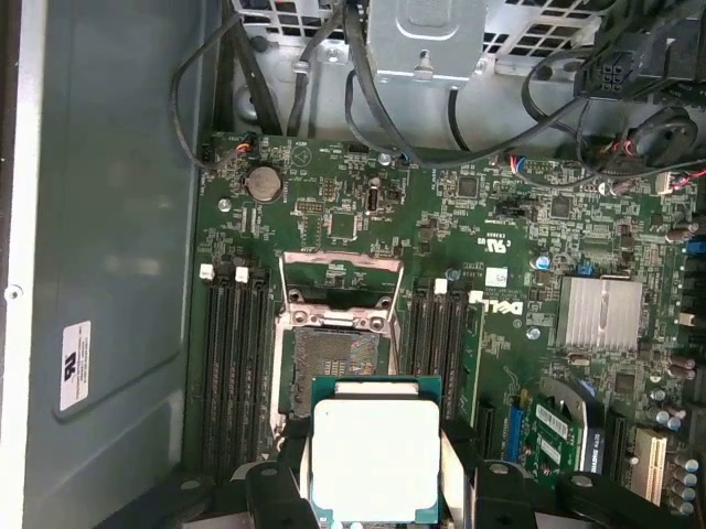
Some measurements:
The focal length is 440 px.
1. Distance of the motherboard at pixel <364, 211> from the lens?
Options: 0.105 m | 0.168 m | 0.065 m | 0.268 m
0.268 m
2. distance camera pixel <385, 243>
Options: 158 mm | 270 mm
270 mm
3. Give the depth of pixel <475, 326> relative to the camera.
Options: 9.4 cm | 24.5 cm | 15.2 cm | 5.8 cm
24.5 cm
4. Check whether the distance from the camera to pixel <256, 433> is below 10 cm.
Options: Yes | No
No
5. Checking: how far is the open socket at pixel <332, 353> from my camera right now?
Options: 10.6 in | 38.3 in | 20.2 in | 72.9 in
10.6 in
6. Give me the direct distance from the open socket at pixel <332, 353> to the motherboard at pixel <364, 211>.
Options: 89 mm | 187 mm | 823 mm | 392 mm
89 mm
